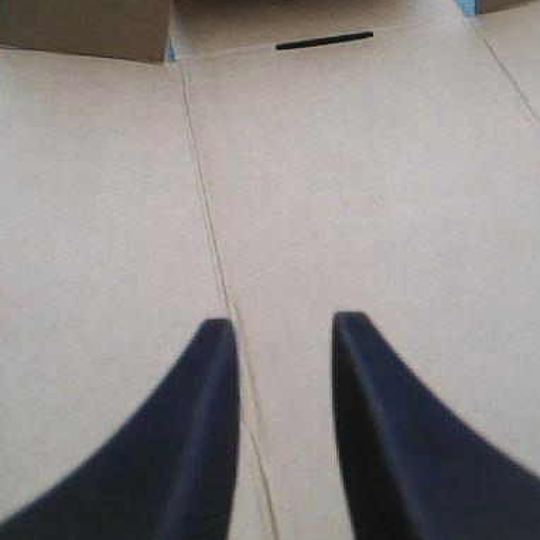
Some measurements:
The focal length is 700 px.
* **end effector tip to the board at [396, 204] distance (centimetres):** 22.5
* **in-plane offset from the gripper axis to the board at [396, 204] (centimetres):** right by 5.8, down by 5.7
